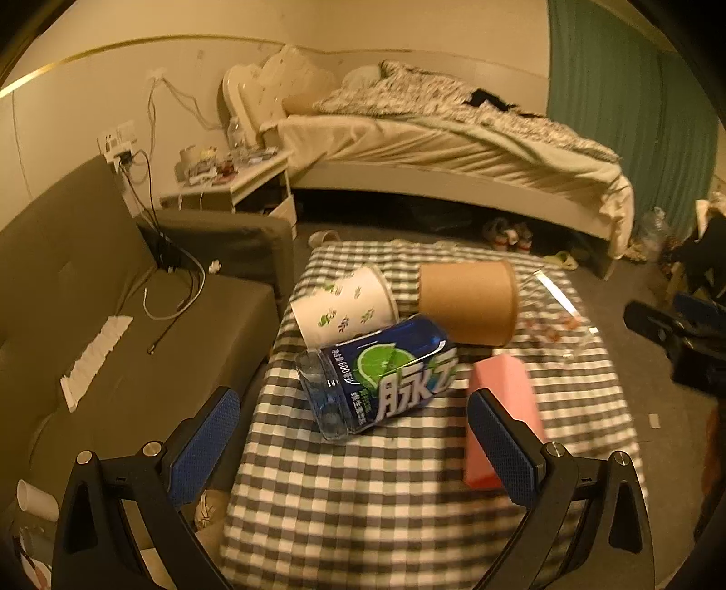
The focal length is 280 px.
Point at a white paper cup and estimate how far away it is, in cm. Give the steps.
Pixel: (351, 306)
Edges: (298, 326), (390, 291)
Size in the image = √((390 - 298)² + (326 - 291)²) = 98 px
Real size ≈ 8.1 cm
Depth = focal length · real size / size in the image = 280 · 8.1 / 98 = 23.1 cm
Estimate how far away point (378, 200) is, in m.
1.582
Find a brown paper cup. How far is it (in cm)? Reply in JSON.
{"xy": [472, 300], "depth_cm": 21.6}
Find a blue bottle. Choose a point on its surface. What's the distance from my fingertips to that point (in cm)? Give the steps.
Where the fingertips would meet: at (352, 384), depth ≈ 13.1 cm
Blue bottle: at (361, 381), depth ≈ 17.2 cm
Ahead = object depth - fingertip depth = 17.2 - 13.1 = 4.1 cm
Right of the fingertips ≈ 0.6 cm
Down from the fingertips ≈ 1.0 cm
Total distance = √(ahead² + right² + down²) = √(4.1² + 0.6² + 1.0²) = 4.3 cm
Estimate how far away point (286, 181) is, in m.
1.163
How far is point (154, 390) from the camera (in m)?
0.453
